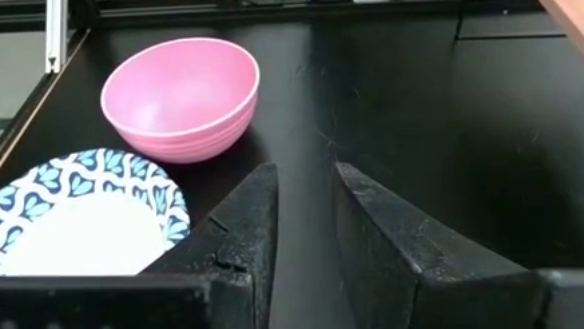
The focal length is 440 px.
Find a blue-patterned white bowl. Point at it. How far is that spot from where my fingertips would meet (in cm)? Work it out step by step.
Where the fingertips would meet: at (314, 190), depth ≈ 10.9 cm
Blue-patterned white bowl: at (103, 174), depth ≈ 38.9 cm
Forward = object depth - fingertip depth = 38.9 - 10.9 = 28.0 cm
Right of the fingertips ≈ -16.1 cm
Down from the fingertips ≈ 3.3 cm
Straight-line distance = sqrt(forward^2 + right^2 + down^2) = sqrt(28.0^2 + (-16.1)^2 + 3.3^2) = 32.5 cm
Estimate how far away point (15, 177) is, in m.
0.44
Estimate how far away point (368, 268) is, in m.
0.08
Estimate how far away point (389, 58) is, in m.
0.54
